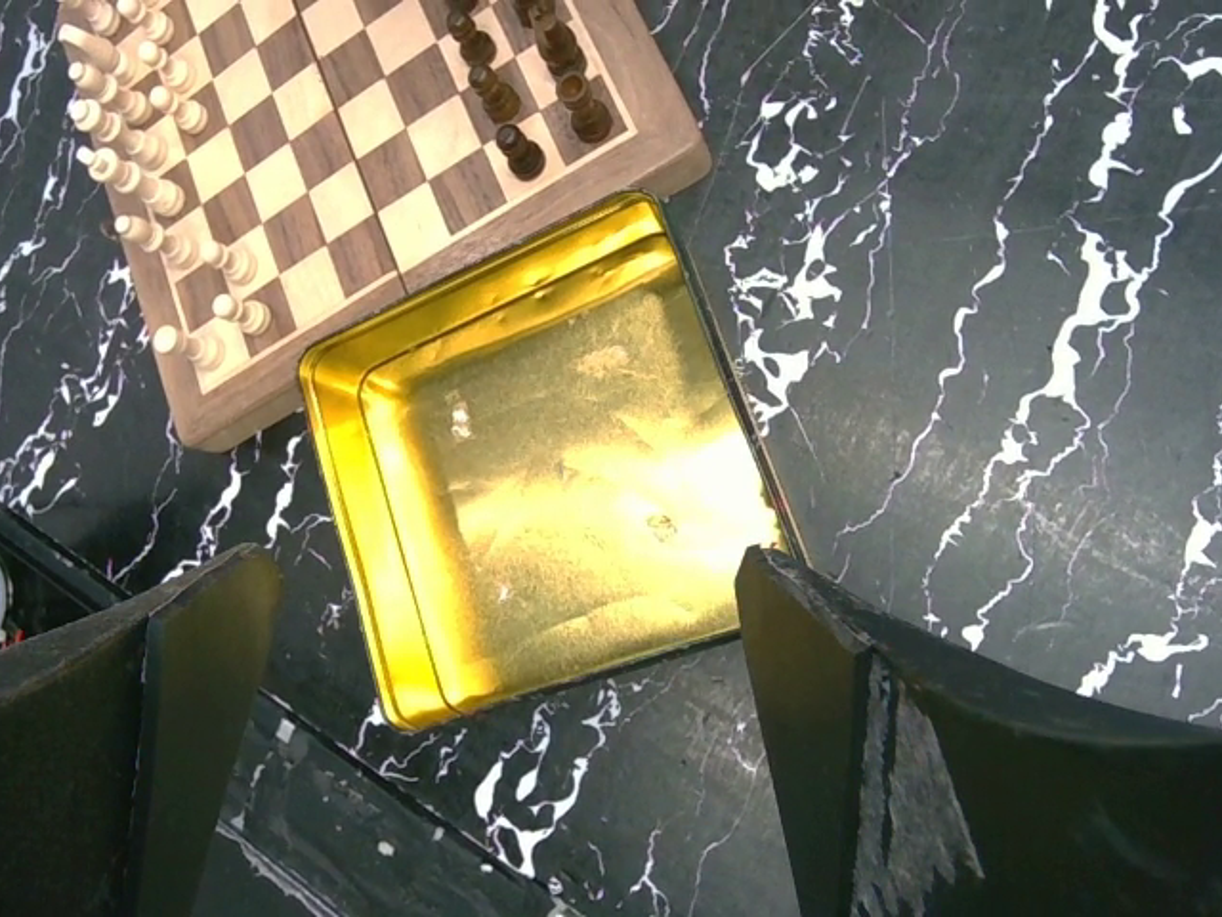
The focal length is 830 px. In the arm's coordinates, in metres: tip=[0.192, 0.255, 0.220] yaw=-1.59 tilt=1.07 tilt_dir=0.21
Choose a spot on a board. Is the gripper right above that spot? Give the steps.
Board: at (344, 176)
Going straight down, the gripper lands at: (713, 578)
Offset right in the picture ≈ -0.162 m
Offset up in the picture ≈ 0.191 m
Picture right, in the arm's axes = (cos(yaw), sin(yaw)) = (cos(-1.59), sin(-1.59)) = (-0.019, -1.000)
Picture up, in the arm's axes = (-sin(yaw), cos(yaw)) = (1.000, -0.019)
Move = offset right × picture right + offset up × picture up = -0.162 × (-0.019, -1.000) + 0.191 × (1.000, -0.019) = (0.194, 0.158) m
Goal = tip + move = (0.192, 0.255) + (0.194, 0.158) = (0.386, 0.413) m
Distance to move = √(0.194² + 0.158²) = 0.250 m
Lined up (within 0.02 m)? 0.250 ≥ 0.02, so no
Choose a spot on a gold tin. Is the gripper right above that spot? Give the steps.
Gold tin: at (547, 486)
Going straight down, the gripper lands at: (713, 578)
Offset right in the picture ≈ -0.071 m
Offset up in the picture ≈ 0.042 m
Picture right, in the arm's axes = (cos(yaw), sin(yaw)) = (cos(-1.59), sin(-1.59)) = (-0.019, -1.000)
Picture up, in the arm's axes = (-sin(yaw), cos(yaw)) = (1.000, -0.019)
Move = offset right × picture right + offset up × picture up = -0.071 × (-0.019, -1.000) + 0.042 × (1.000, -0.019) = (0.043, 0.070) m
Goal = tip + move = (0.192, 0.255) + (0.043, 0.070) = (0.235, 0.325) m
Distance to move = √(0.043² + 0.070²) = 0.082 m
Lined up (within 0.02 m)? 0.082 ≥ 0.02, so no
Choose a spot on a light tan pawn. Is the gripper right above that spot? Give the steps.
Light tan pawn: at (203, 352)
Going straight down, the gripper lands at: (713, 578)
Offset right in the picture ≈ -0.234 m
Offset up in the picture ≈ 0.111 m
Picture right, in the arm's axes = (cos(yaw), sin(yaw)) = (cos(-1.59), sin(-1.59)) = (-0.019, -1.000)
Picture up, in the arm's axes = (-sin(yaw), cos(yaw)) = (1.000, -0.019)
Move = offset right × picture right + offset up × picture up = -0.234 × (-0.019, -1.000) + 0.111 × (1.000, -0.019) = (0.115, 0.232) m
Goal = tip + move = (0.192, 0.255) + (0.115, 0.232) = (0.307, 0.487) m
Distance to move = √(0.115² + 0.232²) = 0.259 m
Lined up (within 0.02 m)? 0.259 ≥ 0.02, so no
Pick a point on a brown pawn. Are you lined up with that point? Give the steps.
Brown pawn: at (524, 153)
Going straight down, the gripper lands at: (713, 578)
Offset right in the picture ≈ -0.064 m
Offset up in the picture ≈ 0.176 m
Picture right, in the arm's axes = (cos(yaw), sin(yaw)) = (cos(-1.59), sin(-1.59)) = (-0.019, -1.000)
Picture up, in the arm's axes = (-sin(yaw), cos(yaw)) = (1.000, -0.019)
Move = offset right × picture right + offset up × picture up = -0.064 × (-0.019, -1.000) + 0.176 × (1.000, -0.019) = (0.177, 0.061) m
Goal = tip + move = (0.192, 0.255) + (0.177, 0.061) = (0.369, 0.316) m
Distance to move = √(0.177² + 0.061²) = 0.187 m
Lined up (within 0.02 m)? 0.187 ≥ 0.02, so no
